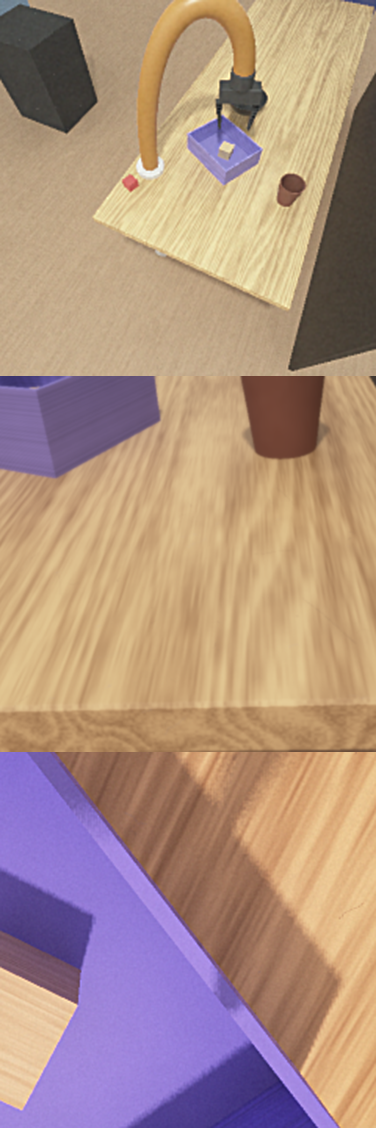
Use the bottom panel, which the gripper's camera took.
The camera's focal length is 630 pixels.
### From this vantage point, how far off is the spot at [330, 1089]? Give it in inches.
Roughly 10 inches.

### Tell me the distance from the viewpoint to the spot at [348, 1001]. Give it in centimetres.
About 24 centimetres from the camera.

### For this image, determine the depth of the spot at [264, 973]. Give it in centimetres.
Looks like 23 centimetres.

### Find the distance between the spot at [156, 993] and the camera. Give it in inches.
The spot at [156, 993] sits about 9 inches away.

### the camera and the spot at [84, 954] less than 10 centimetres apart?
No.

